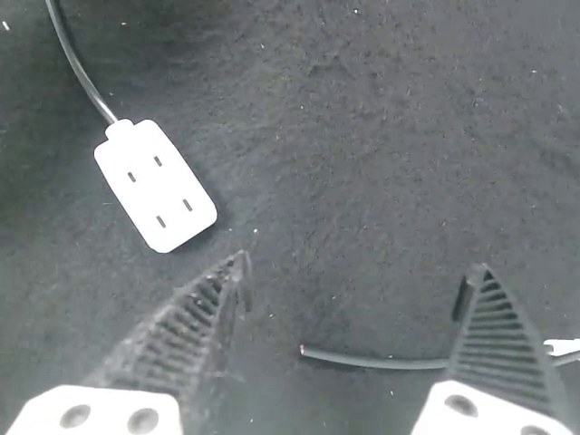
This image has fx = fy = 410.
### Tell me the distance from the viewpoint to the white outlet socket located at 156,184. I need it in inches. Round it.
Somewhere near 7 in.

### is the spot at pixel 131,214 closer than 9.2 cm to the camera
No.

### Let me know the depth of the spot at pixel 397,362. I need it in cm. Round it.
I'd estimate 19 cm.

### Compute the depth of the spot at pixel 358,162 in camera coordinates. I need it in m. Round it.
0.20 m or so.

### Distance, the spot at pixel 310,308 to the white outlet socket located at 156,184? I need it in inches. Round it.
approx 3 in

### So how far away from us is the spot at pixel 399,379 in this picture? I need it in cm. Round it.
Looks like 19 cm.

